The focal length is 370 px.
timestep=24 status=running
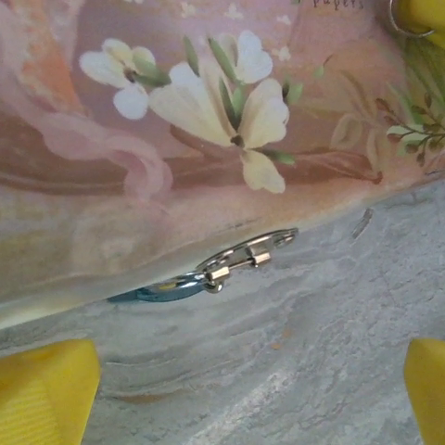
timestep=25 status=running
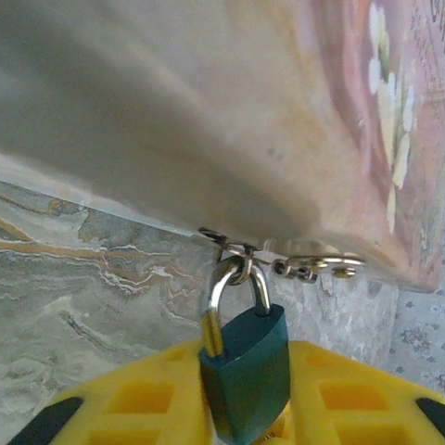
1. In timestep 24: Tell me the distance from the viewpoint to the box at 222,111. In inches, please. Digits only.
2.5
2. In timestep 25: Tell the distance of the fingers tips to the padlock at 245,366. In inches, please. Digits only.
0.7
